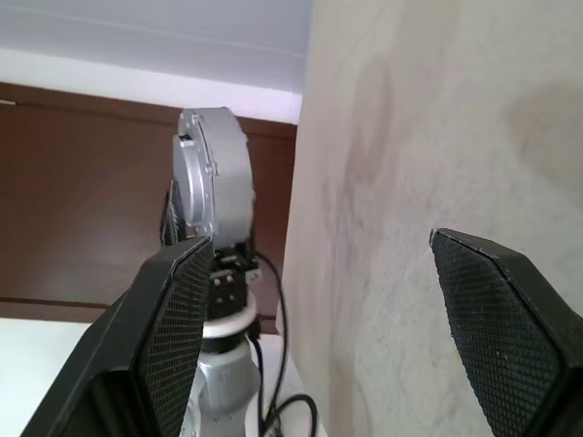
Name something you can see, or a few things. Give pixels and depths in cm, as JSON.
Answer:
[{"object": "housing", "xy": [212, 179], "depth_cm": 21.1}]

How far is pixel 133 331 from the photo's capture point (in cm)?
6.2

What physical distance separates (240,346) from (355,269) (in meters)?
0.11

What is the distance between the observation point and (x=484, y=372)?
0.08m

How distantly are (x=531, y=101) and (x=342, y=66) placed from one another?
0.975 feet

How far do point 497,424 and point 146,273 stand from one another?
0.07 meters

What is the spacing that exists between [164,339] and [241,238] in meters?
0.18

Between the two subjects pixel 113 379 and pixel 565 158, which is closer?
pixel 113 379

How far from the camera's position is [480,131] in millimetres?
174

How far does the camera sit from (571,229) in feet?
0.40

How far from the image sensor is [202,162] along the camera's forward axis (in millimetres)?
216

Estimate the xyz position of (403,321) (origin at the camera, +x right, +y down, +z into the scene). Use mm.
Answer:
(68, 62, 232)

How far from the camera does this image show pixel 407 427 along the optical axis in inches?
8.46

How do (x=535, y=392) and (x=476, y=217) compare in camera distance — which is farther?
(x=476, y=217)

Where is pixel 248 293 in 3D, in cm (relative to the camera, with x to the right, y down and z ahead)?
(-3.4, 5.9, 30.1)

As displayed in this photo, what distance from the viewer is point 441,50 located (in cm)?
21.1

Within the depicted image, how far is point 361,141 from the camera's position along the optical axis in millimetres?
335

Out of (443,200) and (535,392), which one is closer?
(535,392)
